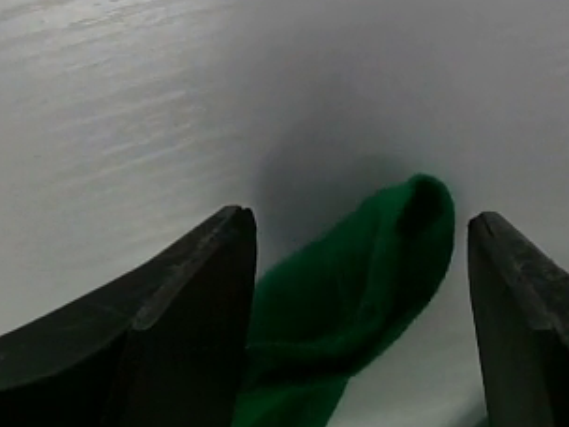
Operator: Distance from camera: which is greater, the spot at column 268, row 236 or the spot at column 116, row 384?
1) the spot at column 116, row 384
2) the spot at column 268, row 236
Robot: 2)
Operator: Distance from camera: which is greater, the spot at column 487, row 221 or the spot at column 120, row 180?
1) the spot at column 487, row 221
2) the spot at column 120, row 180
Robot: 2)
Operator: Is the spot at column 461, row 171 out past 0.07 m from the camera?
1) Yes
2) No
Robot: 1)
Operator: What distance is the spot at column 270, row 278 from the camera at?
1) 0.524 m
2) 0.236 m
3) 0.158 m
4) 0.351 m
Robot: 3)
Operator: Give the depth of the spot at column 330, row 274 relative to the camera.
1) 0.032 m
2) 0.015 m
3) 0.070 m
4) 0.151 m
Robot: 4)
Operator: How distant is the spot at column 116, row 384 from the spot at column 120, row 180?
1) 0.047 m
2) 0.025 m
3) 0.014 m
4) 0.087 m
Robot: 4)
